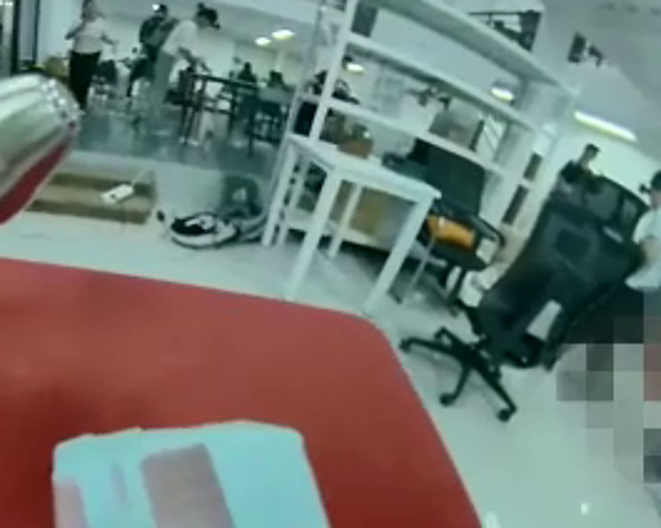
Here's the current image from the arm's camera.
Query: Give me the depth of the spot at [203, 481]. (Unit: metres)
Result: Somewhere near 0.126 metres.
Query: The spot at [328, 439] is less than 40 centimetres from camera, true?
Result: yes
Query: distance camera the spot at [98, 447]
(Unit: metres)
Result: 0.116 metres or so.
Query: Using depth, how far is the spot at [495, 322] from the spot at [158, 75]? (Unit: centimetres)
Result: Estimated: 397.1 centimetres.
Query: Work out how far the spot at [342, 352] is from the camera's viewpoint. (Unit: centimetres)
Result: Roughly 31.4 centimetres from the viewpoint.
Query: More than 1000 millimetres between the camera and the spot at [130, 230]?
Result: yes
